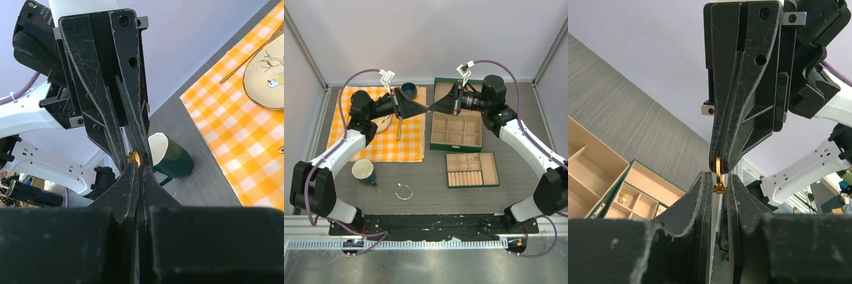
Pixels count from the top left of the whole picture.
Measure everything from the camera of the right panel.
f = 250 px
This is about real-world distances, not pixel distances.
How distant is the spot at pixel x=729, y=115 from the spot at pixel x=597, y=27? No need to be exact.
70cm
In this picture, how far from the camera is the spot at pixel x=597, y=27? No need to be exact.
70cm
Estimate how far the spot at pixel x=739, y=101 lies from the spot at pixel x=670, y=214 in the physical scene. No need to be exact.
10cm
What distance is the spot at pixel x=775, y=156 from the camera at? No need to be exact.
91cm
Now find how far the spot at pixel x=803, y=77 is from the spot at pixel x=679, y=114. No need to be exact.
58cm
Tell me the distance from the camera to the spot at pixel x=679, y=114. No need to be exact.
83cm
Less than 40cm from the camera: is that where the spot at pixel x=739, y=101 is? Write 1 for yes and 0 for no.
1
